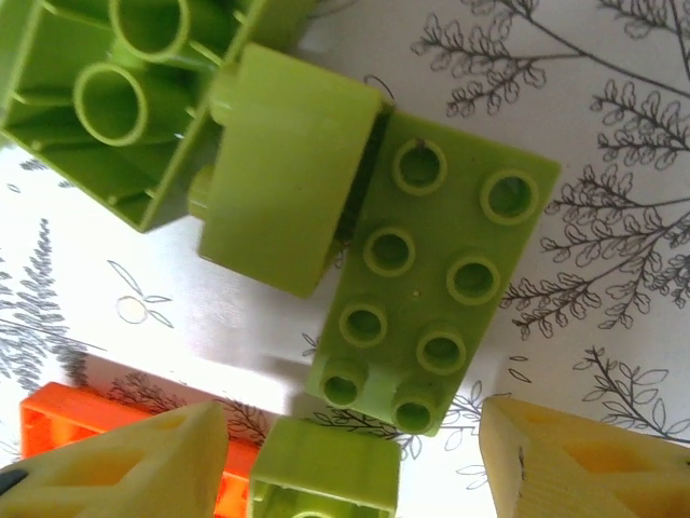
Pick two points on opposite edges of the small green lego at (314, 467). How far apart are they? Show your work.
Real span ~ 3.2 cm
Opposite edges: (253, 467), (399, 467)
Apparent span = 399 - 253 = 146 px
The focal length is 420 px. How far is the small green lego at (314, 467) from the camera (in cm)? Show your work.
Depth = focal length * real span / apparent span = 420 * 3.2 / 146 = 9.2 cm
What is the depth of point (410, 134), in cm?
7.2
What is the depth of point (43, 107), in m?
0.07
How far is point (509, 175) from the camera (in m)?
0.07
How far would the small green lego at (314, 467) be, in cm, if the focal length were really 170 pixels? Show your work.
Depth = focal length * real span / apparent span = 170 * 3.2 / 146 = 3.7 cm
